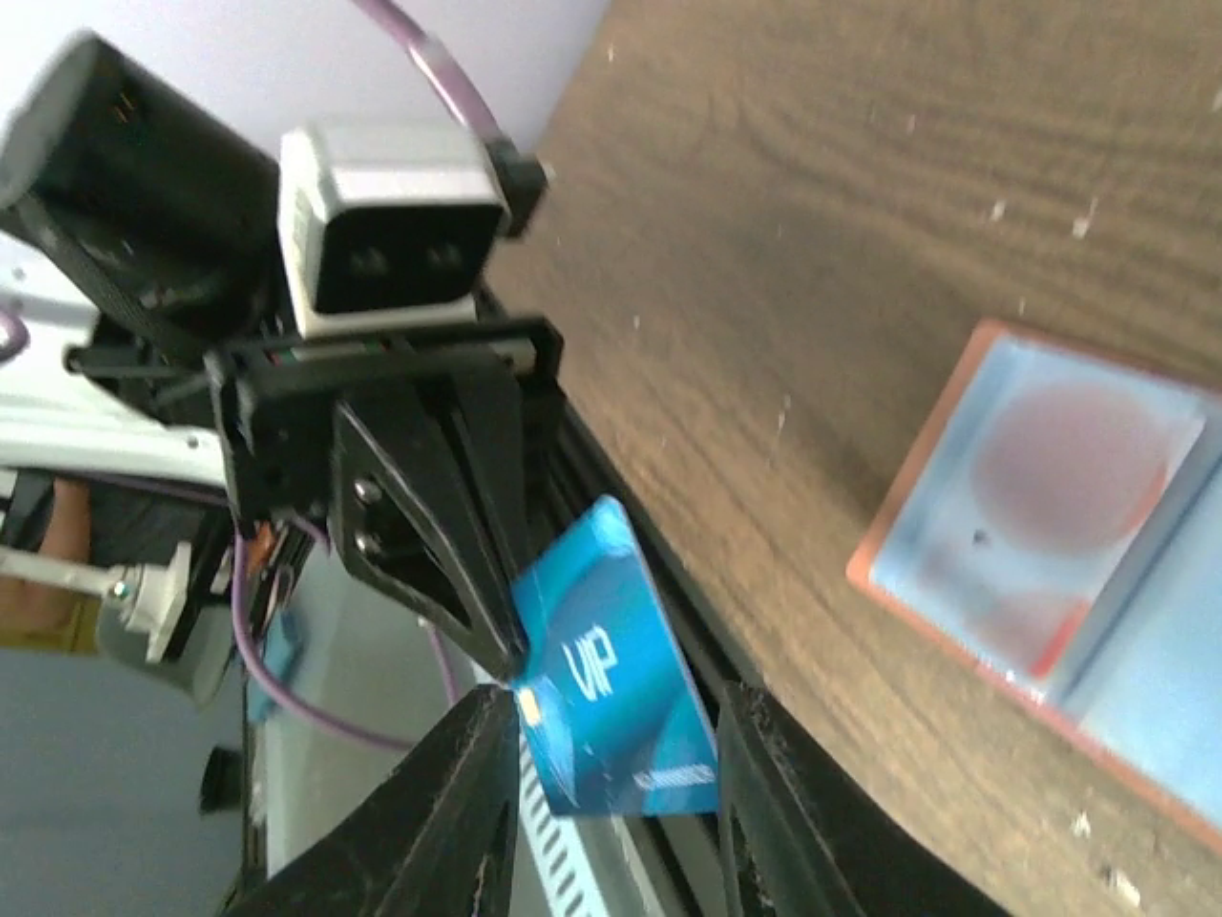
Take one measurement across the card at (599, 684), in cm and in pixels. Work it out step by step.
Physical span: about 5.5 cm
Edge pixels: (551, 549), (647, 815)
Span in the image = sqrt((647 - 551)^2 + (815 - 549)^2) = 283 px
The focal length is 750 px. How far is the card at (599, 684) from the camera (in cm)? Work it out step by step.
Distance = focal length * physical span / span in the image = 750 * 5.5 / 283 = 14.6 cm
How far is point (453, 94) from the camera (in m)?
0.184
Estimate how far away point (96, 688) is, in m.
2.983
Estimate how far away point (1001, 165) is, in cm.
27.7
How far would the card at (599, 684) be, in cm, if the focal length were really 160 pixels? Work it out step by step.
Distance = focal length * physical span / span in the image = 160 * 5.5 / 283 = 3.1 cm
